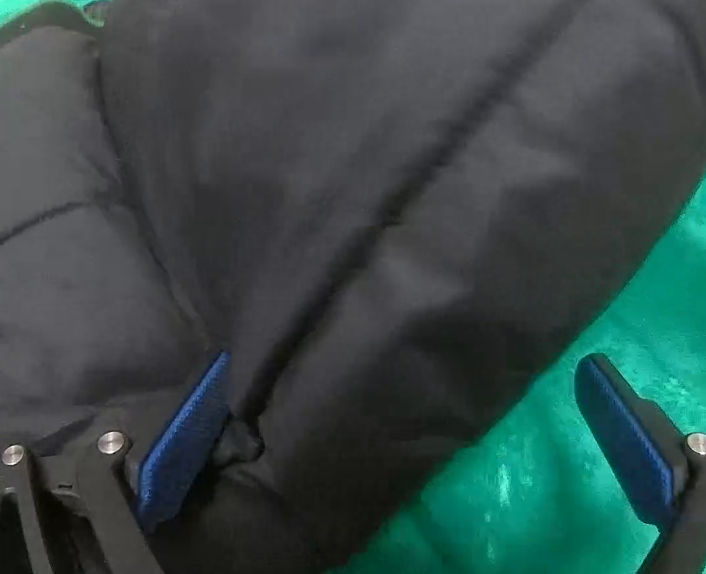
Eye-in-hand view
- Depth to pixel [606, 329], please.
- ~18.3 centimeters
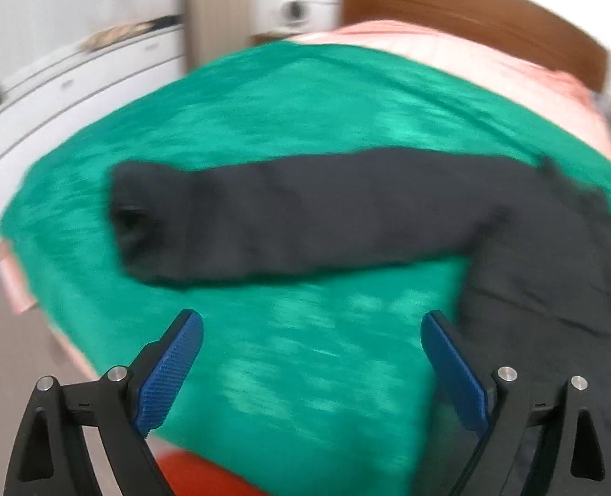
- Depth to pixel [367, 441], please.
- ~16.2 centimeters
